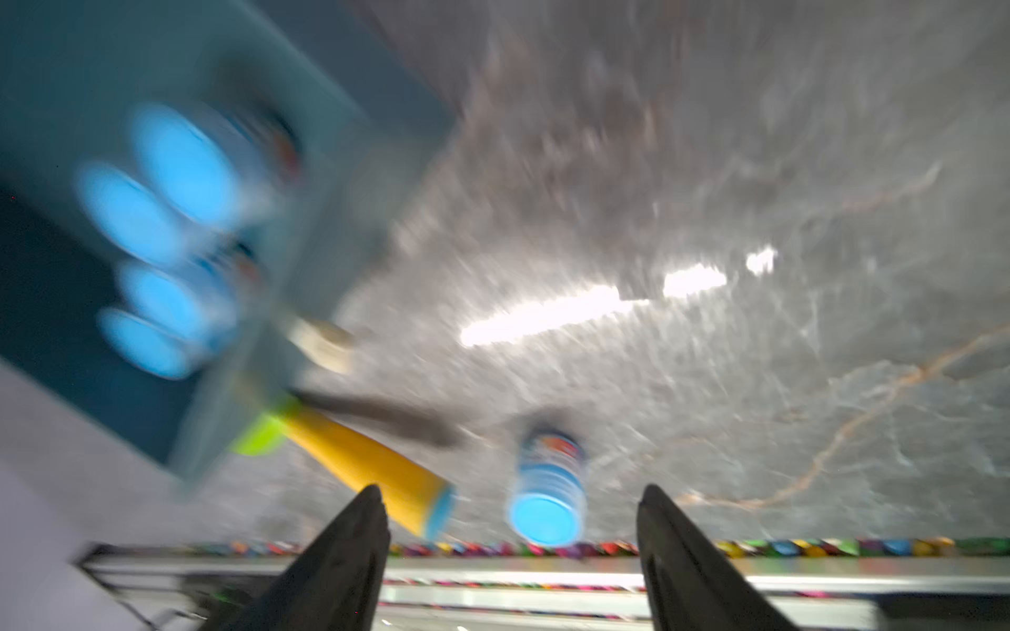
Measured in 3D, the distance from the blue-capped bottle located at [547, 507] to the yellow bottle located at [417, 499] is 5.9 centimetres.
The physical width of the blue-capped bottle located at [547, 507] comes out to 3.1 centimetres.
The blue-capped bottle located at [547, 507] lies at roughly 15.1 centimetres from the camera.
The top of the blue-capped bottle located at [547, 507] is 3.4 centimetres above the work surface.
